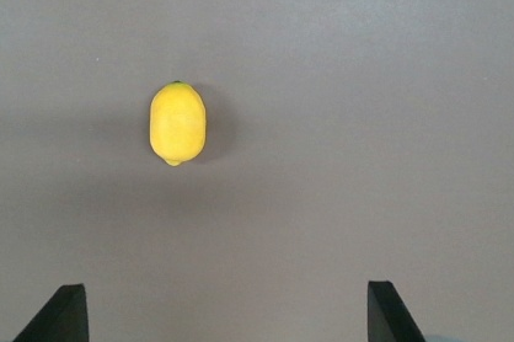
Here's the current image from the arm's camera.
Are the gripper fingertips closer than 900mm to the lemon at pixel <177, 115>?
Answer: yes
